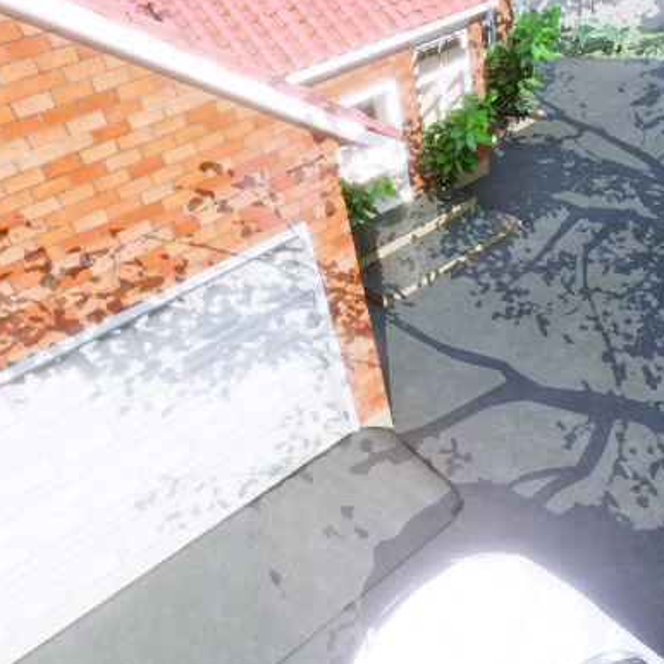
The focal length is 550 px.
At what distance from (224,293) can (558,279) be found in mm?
5433

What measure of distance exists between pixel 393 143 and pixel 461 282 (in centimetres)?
438

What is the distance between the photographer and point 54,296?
12.3 feet

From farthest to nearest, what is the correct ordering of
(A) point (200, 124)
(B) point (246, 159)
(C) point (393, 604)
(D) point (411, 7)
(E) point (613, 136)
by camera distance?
(E) point (613, 136) → (D) point (411, 7) → (C) point (393, 604) → (B) point (246, 159) → (A) point (200, 124)

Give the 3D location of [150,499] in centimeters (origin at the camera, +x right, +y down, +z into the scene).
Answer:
(-166, 151, 510)

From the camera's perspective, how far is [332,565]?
17.2 feet

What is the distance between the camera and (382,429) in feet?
20.7

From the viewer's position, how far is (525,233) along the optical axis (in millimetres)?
9239

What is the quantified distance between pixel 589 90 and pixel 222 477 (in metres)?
13.9

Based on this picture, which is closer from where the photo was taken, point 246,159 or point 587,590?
point 246,159

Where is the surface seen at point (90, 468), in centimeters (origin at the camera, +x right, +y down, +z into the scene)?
(-202, 112, 461)

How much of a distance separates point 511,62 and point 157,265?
10500mm

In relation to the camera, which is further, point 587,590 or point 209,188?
point 587,590

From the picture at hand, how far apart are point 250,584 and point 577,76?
51.7 ft

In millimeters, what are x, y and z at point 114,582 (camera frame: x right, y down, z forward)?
(-2036, 2306, 5265)

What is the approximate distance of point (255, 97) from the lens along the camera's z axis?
363 cm

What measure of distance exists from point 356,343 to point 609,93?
39.5 ft

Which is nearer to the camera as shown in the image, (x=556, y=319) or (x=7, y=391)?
(x=7, y=391)

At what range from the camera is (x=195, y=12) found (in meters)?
7.81

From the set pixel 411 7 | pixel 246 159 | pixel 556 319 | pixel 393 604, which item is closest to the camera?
pixel 246 159

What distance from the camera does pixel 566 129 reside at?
40.5 feet

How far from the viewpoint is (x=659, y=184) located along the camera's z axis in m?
9.57

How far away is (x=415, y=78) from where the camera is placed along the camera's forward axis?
9310mm
